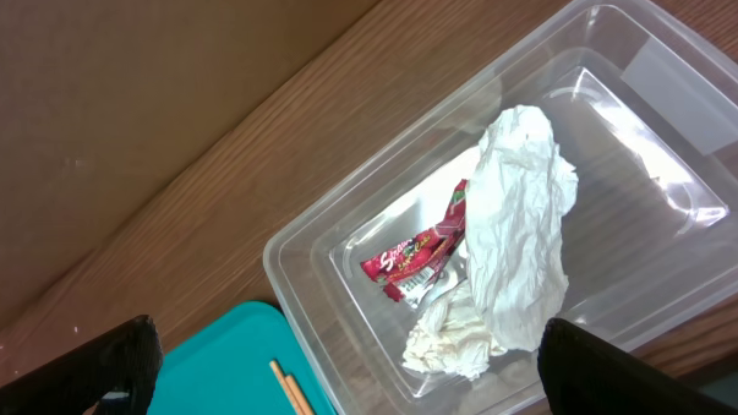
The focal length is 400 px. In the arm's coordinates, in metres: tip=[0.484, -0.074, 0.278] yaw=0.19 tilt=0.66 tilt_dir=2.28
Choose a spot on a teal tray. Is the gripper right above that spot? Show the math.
Teal tray: at (217, 377)
Where the gripper would land: (461, 271)
Gap right in the picture ≈ -0.267 m
Gap up in the picture ≈ -0.126 m
Picture right, in the arm's axes = (cos(yaw), sin(yaw)) = (cos(0.19), sin(0.19)) = (0.982, 0.189)
Picture up, in the arm's axes = (-sin(yaw), cos(yaw)) = (-0.189, 0.982)
Move = gap right × picture right + gap up × picture up = -0.267 × (0.982, 0.189) + (-0.126) × (-0.189, 0.982) = (-0.238, -0.174) m
Goal = tip + move = (0.484, -0.074) + (-0.238, -0.174) = (0.246, -0.248) m
Distance to move = √((-0.238)² + (-0.174)²) = 0.295 m
Lined up (within 0.02 m)? 0.295 ≥ 0.02, so no
